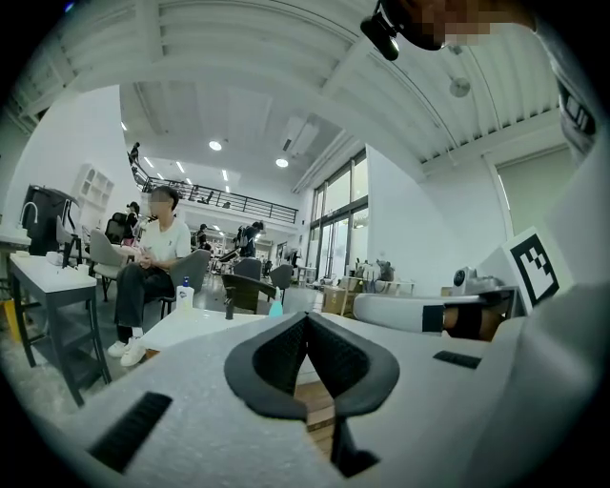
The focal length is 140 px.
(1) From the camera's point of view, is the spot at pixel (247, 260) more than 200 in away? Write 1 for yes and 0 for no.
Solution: 0
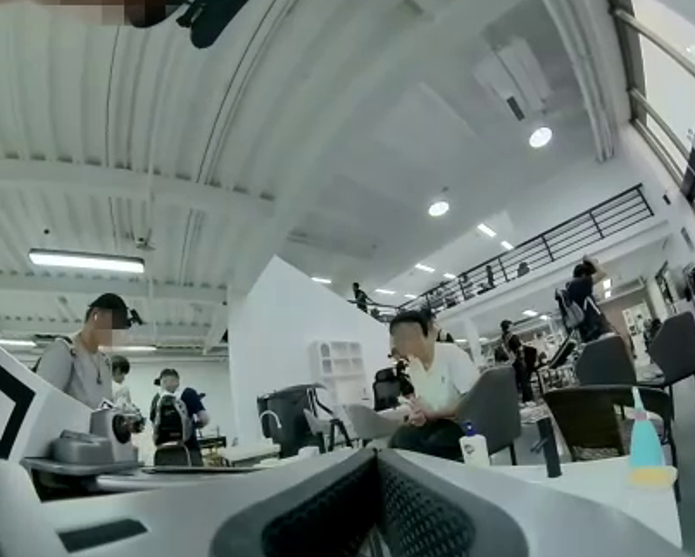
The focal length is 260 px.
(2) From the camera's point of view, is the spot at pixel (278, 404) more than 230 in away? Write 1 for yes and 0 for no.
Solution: 0
